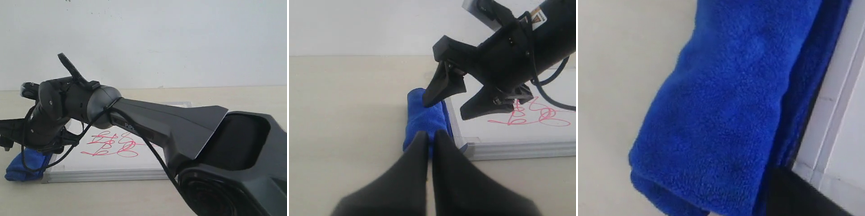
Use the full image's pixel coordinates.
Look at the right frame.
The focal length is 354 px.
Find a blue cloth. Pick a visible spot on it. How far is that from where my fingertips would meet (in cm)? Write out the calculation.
Where the fingertips would meet: at (671, 190), depth ≈ 12.0 cm
Blue cloth: at (746, 75), depth ≈ 16.1 cm
Forward = object depth − fingertip depth = 16.1 − 12.0 = 4.1 cm
Right of the fingertips ≈ 3.4 cm
Down from the fingertips ≈ -4.1 cm
Total distance = √(forward² + right² + down²) = √(4.1² + 3.4² + (-4.1)²) = 6.7 cm
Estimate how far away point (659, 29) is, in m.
0.235
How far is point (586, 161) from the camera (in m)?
0.259
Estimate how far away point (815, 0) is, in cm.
16.4
